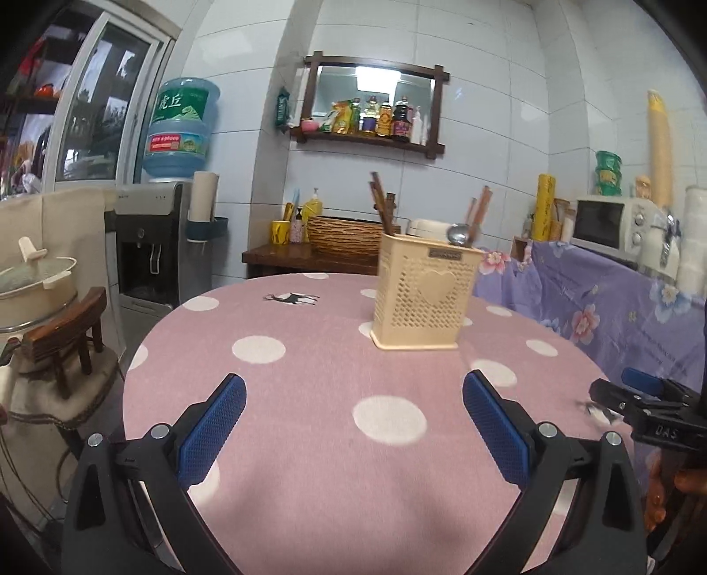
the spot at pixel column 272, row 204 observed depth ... 117.2 centimetres
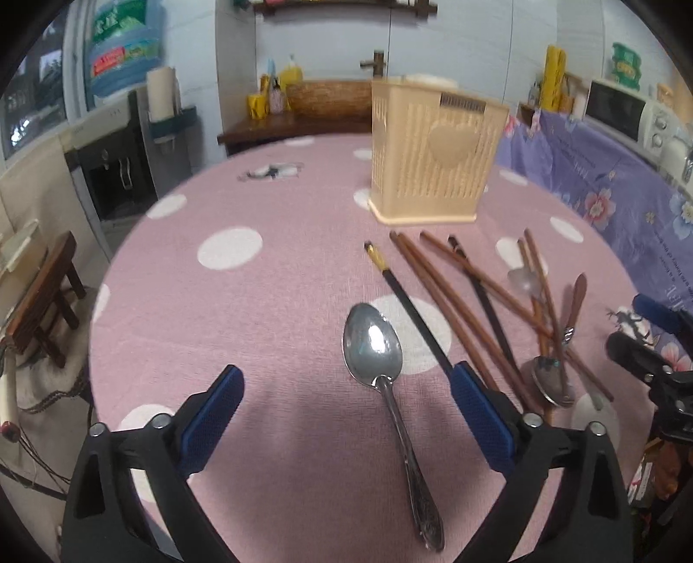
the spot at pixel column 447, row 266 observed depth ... 24.0 centimetres
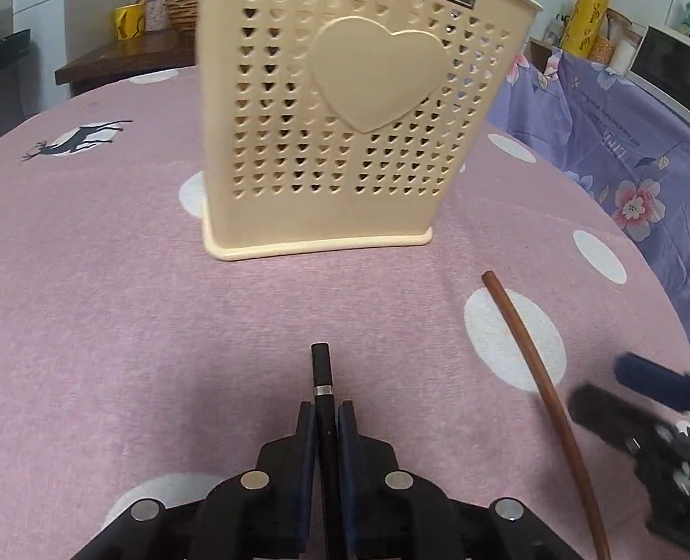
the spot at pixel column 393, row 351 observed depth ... 15.4 centimetres
